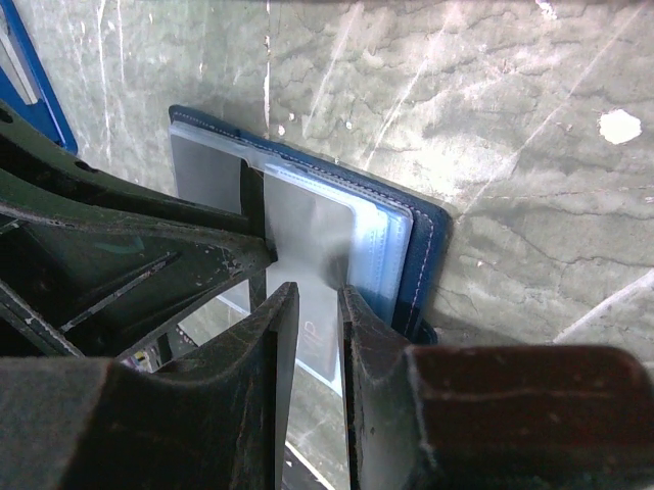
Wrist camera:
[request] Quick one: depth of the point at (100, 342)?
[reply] Approximately 0.161 metres.
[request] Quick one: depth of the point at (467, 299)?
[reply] Approximately 0.124 metres.
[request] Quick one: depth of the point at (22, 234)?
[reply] Approximately 0.141 metres.
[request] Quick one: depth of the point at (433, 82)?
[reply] Approximately 0.108 metres.
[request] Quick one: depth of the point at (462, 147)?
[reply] Approximately 0.109 metres.
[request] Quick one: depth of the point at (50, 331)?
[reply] Approximately 0.146 metres.
